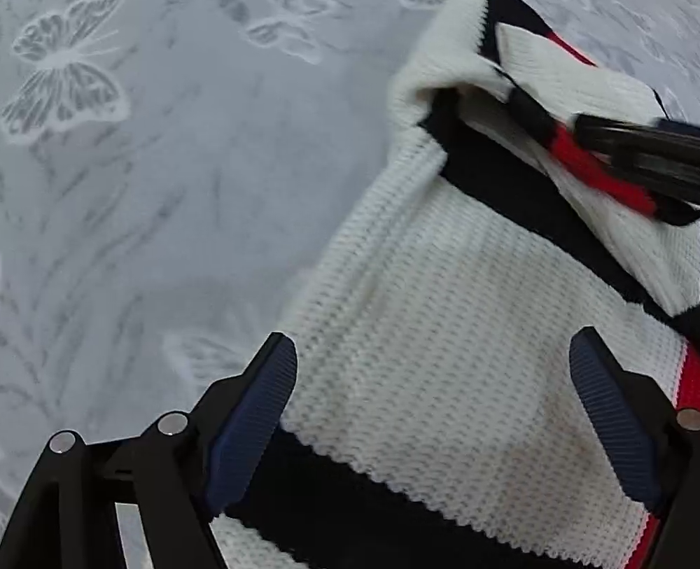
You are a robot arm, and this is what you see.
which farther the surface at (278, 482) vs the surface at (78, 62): the surface at (78, 62)
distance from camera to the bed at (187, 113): 194 mm
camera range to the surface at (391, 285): 186 mm
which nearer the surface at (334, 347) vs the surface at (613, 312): the surface at (334, 347)
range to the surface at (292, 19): 229 mm
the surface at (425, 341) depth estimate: 183 mm
